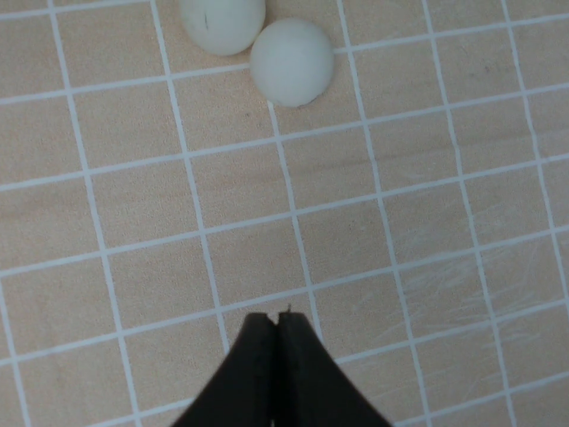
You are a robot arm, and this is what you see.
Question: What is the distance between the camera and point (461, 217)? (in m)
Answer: 0.292 metres

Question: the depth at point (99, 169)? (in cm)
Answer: 25.1 centimetres

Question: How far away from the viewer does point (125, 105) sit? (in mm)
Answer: 256 millimetres

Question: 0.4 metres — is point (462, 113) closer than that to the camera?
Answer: yes

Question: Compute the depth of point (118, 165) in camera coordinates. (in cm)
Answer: 25.4 centimetres

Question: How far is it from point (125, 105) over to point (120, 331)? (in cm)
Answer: 10.8 centimetres

